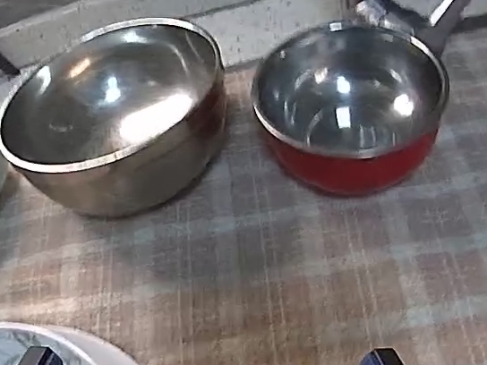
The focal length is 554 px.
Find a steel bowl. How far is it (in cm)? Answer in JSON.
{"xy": [117, 120], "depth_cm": 36.8}
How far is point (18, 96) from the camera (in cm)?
35.2
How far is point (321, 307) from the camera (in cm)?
28.4
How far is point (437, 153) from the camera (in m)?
0.321
